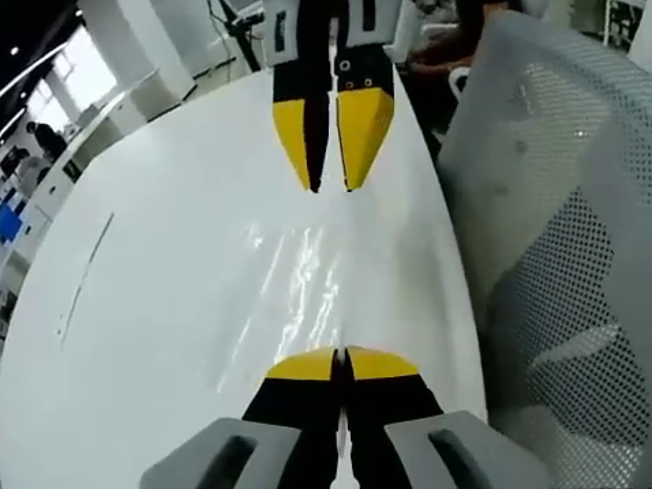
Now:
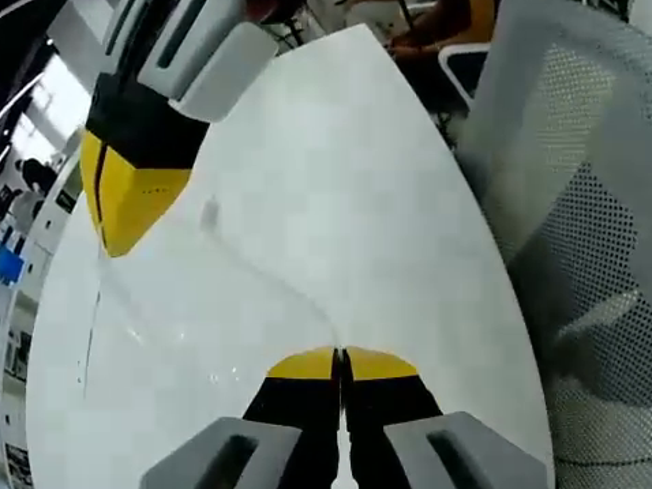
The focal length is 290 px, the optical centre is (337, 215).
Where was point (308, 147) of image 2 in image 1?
hidden
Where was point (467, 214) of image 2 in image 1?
[441, 223]
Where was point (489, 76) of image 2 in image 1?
[474, 95]
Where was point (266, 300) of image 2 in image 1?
[246, 283]
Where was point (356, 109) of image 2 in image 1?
hidden
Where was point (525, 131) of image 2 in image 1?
[502, 147]
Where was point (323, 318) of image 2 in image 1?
[294, 304]
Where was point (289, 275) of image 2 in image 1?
[270, 263]
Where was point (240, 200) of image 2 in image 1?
[237, 193]
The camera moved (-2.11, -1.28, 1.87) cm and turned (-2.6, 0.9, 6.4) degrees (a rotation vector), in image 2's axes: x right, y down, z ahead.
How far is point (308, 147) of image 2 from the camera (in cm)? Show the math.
Same point in image 1: hidden, so can't triangulate
Depth by eye ≈ 35.2 cm
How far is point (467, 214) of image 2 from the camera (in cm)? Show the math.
Same point in image 1: (441, 223)
Lens distortion: too large to triangulate
Depth by eye ≈ 22.3 cm
